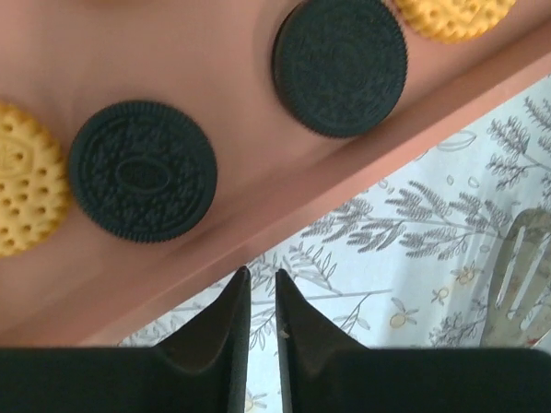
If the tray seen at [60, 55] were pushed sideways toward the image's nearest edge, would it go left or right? left
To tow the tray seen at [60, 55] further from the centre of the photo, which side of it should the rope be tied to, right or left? left
